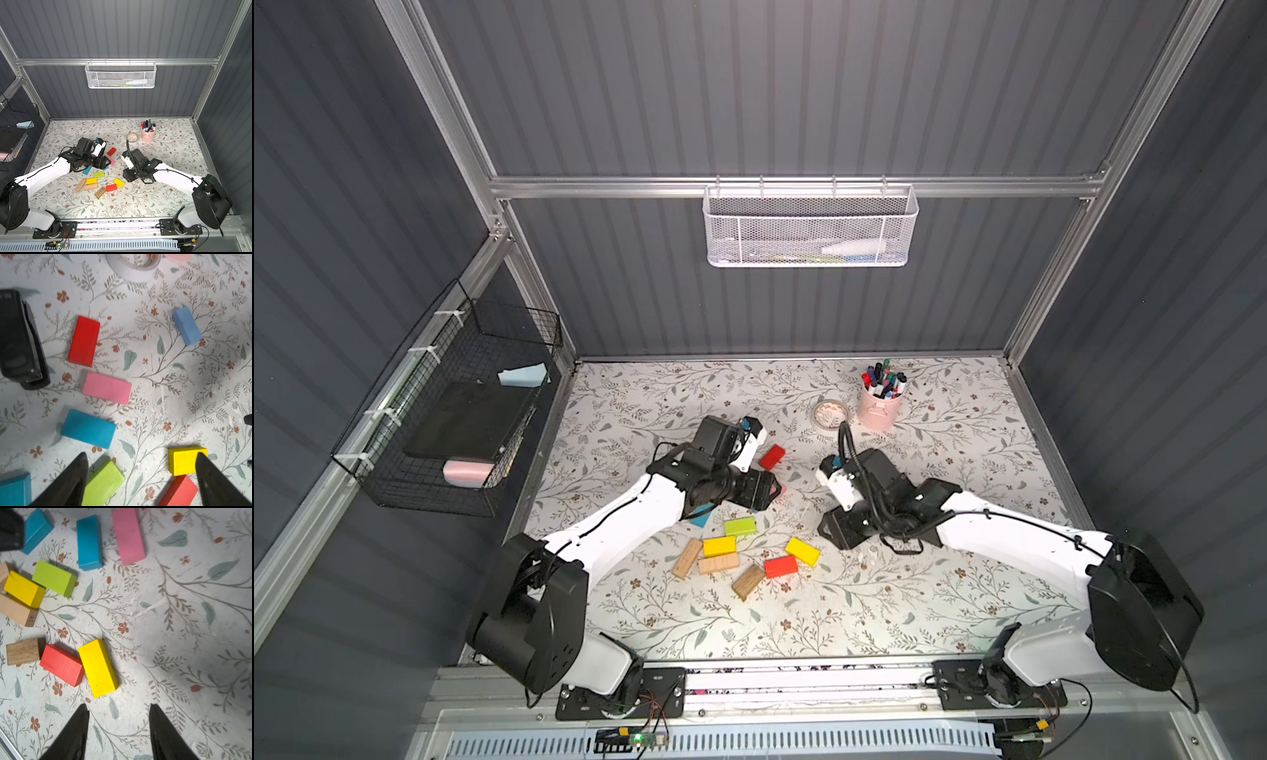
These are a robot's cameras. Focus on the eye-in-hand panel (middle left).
### Estimate the sideways and vertical offset of the light blue block near (187, 326) from the gripper's line of sight. A rough figure will do.
0.08 m right and 0.05 m up should do it.

### the move, not forward, that aims the claw at the black stapler near (16, 339)? A rough figure will do.
0.12 m left and 0.06 m up, roughly.

### if the hand moves 0.04 m straight ahead, does it still fall short of the black stapler near (16, 339)
Write 1 for yes and 0 for no.
1

### How far sideways must you move the gripper to be aligned with the pink block near (107, 387)? A rough figure will do.
0.04 m left.

### Along the line the hand is pointing, how far ahead of the fingertips does the light blue block near (187, 326) lie? A rough figure will do.
I'd say 0.20 m.

